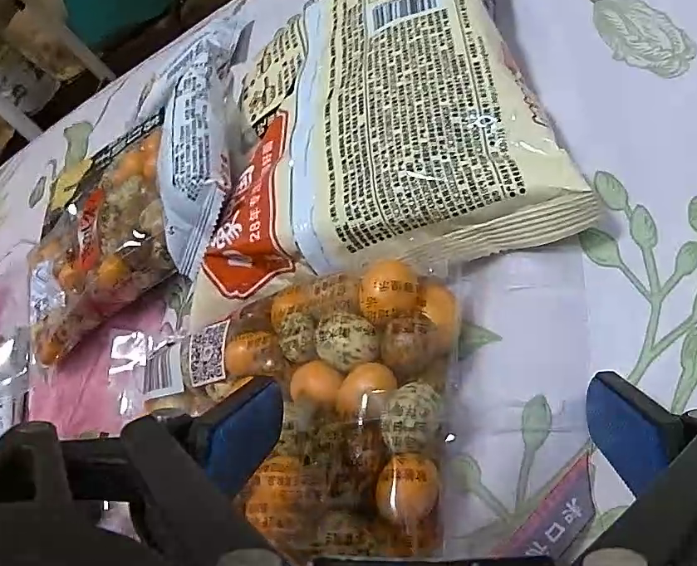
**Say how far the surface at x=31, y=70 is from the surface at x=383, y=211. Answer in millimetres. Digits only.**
1903

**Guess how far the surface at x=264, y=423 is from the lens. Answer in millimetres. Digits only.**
120

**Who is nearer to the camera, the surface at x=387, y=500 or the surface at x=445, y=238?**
surface at x=387, y=500

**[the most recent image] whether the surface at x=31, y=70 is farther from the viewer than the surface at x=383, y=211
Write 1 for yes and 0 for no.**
1

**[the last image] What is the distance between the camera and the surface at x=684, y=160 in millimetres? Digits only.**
157

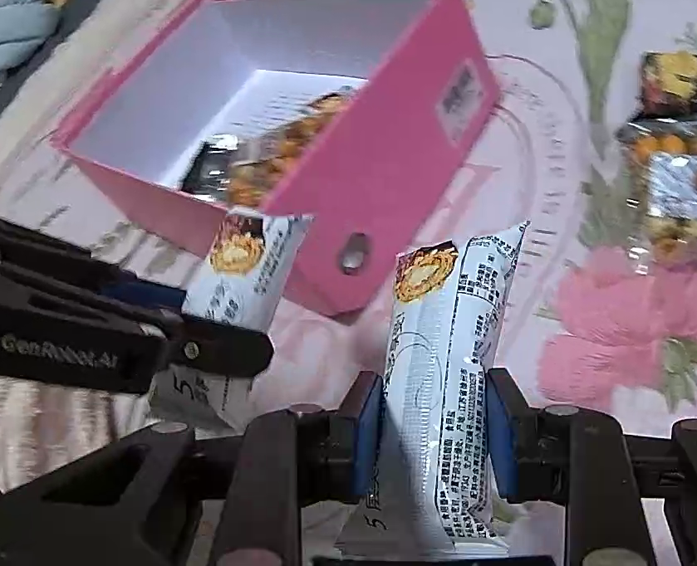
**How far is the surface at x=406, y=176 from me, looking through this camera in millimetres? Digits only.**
378

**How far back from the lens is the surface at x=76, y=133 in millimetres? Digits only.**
493

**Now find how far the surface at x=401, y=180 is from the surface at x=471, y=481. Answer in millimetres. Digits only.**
274

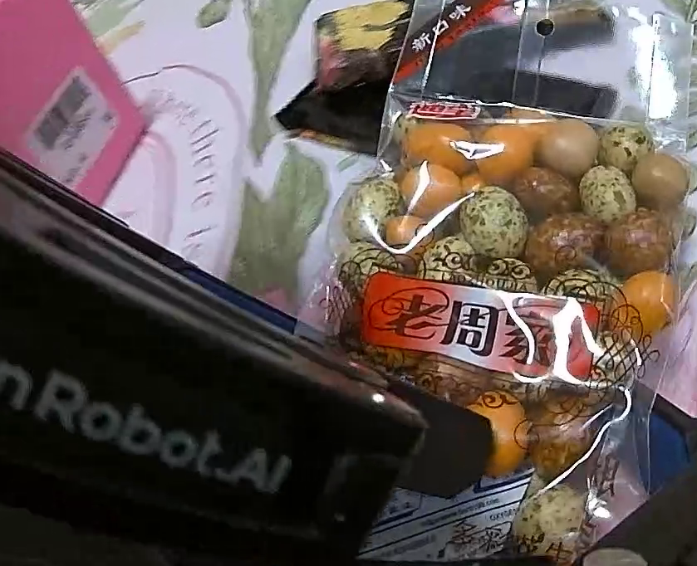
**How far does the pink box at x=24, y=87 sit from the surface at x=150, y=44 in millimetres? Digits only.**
154

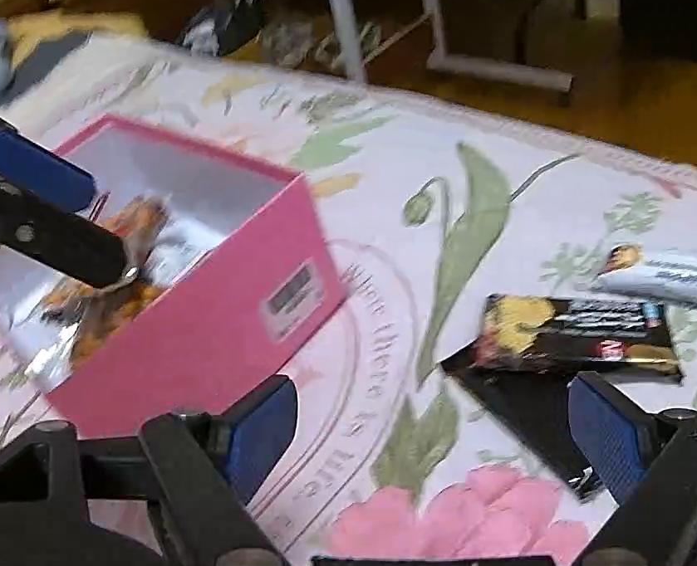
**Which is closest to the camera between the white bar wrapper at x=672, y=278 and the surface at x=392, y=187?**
white bar wrapper at x=672, y=278

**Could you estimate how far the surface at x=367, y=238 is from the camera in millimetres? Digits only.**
491

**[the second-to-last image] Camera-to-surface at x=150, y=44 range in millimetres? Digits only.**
376

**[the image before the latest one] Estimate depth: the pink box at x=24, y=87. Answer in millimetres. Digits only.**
240

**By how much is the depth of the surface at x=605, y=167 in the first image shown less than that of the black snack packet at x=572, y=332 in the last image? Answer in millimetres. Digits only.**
175

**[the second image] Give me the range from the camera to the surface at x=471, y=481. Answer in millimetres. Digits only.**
122

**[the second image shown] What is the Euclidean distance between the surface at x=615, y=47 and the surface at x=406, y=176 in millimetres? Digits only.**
197

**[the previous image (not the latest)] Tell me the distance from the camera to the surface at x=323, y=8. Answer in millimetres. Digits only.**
318

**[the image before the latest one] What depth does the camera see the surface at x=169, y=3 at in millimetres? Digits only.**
411

